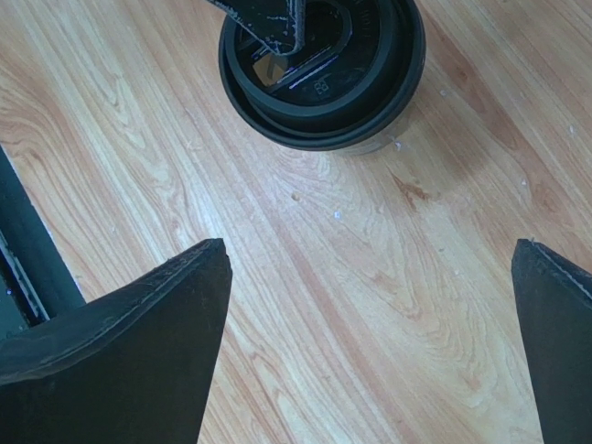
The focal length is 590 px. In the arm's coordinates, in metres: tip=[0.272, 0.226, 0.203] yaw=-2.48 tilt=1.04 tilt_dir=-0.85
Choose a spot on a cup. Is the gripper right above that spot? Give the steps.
Cup: at (332, 67)
Going straight down, the gripper lands at: (410, 270)
Offset right in the image: about -0.024 m
Offset up in the image: about 0.078 m
Image right, in the arm's axes = (cos(yaw), sin(yaw)) = (cos(-2.48), sin(-2.48)) = (-0.789, -0.614)
Image up, in the arm's axes = (-sin(yaw), cos(yaw)) = (0.614, -0.789)
Move = offset right * image right + offset up * image up = -0.024 * (-0.789, -0.614) + 0.078 * (0.614, -0.789) = (0.067, -0.047) m
New position = tip + move = (0.272, 0.226) + (0.067, -0.047) = (0.339, 0.179) m
Distance to move = sqrt(0.067^2 + (-0.047)^2) = 0.082 m
Lined up (within 0.02 m)? 0.082 >= 0.02, so no
